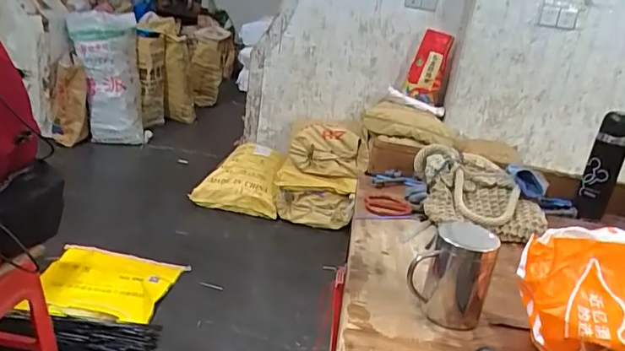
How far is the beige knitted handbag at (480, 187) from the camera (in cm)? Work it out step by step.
Edge pixels: (415, 175), (543, 210)
Real size ≈ 26.2 cm
Size in the image = √((543 − 415)² + (210 − 175)²) = 133 px
Focal length ≈ 490 px
Depth = focal length × real size ÷ size in the image = 490 × 26.2 ÷ 133 = 96.5 cm
